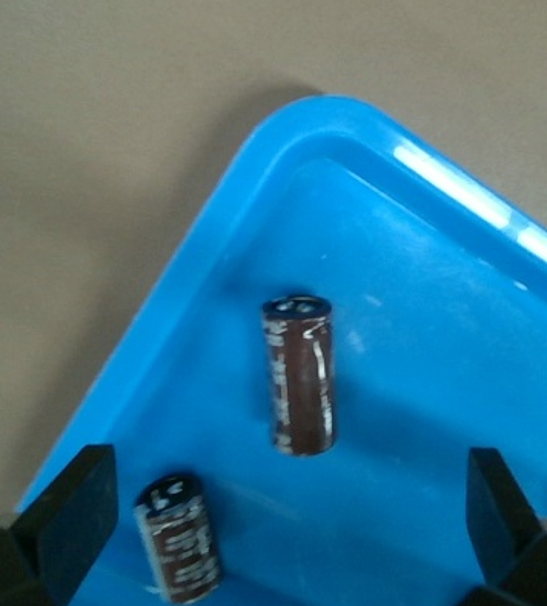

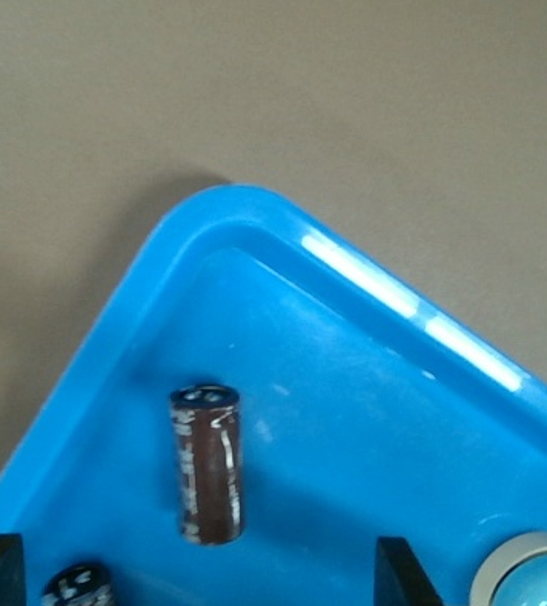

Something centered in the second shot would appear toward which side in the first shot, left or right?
Right.
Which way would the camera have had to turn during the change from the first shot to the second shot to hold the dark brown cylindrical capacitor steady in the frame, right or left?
Left.
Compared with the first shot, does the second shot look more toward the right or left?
Right.
